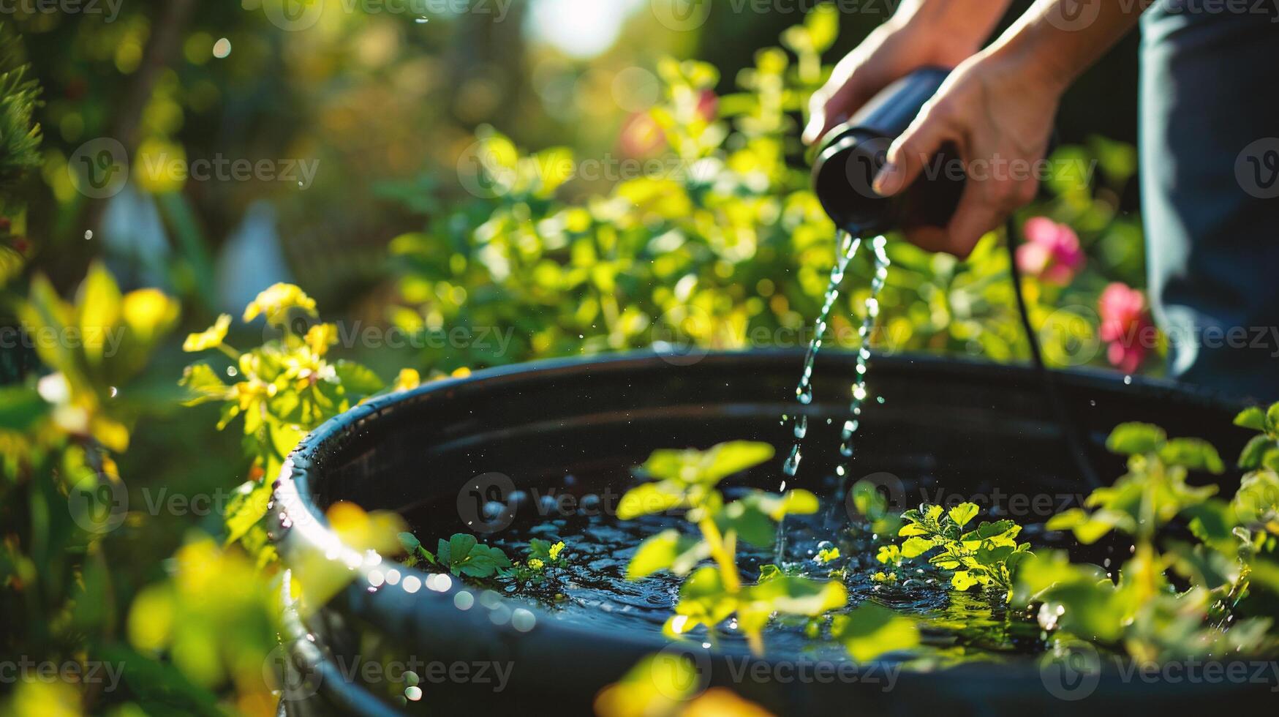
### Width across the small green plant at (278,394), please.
About 13.6cm, judging by the image.

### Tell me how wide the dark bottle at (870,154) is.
roughly 9.6cm

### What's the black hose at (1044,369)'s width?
Around 0.9cm across.

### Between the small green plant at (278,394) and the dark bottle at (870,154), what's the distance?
About 38.9cm apart.

